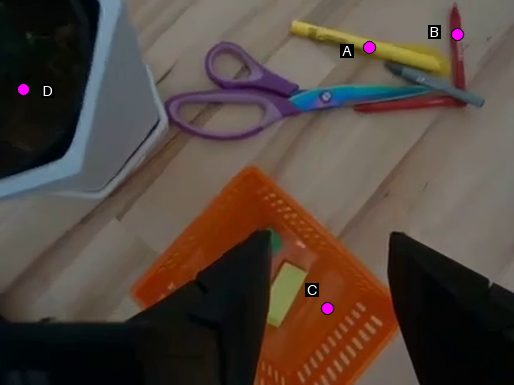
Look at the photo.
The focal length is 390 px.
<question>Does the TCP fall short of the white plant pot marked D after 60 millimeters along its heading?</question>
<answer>Yes.</answer>
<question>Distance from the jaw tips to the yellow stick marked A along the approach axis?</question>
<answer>About 236 millimeters.</answer>
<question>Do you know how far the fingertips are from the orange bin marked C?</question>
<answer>About 217 millimeters.</answer>
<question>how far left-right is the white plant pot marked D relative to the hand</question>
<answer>133 millimeters to the left.</answer>
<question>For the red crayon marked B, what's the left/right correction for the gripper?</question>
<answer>125 millimeters to the right.</answer>
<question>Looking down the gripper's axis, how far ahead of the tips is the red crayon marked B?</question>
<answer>About 259 millimeters.</answer>
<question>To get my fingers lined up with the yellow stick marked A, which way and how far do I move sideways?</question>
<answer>45 millimeters to the right.</answer>
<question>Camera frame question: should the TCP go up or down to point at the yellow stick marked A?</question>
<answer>Up.</answer>
